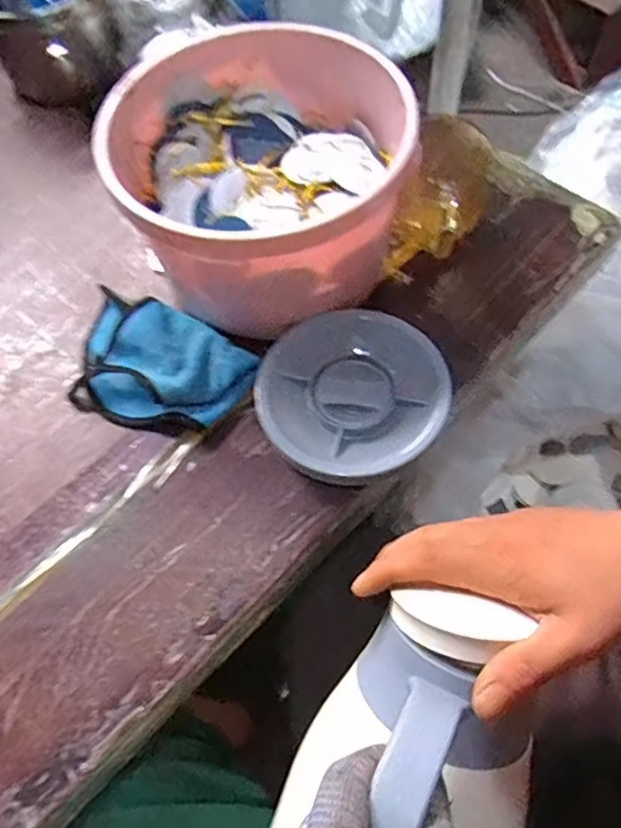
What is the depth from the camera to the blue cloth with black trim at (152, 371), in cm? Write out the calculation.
Edge pixels: (84, 342), (251, 395)
True size across the line of sight ≈ 13.8 cm
Size in the image = √((251 − 84)² + (395 − 342)²) = 175 px
Focal length ≈ 620 px
Depth = focal length × true size / size in the image = 620 × 13.8 / 175 = 48.9 cm
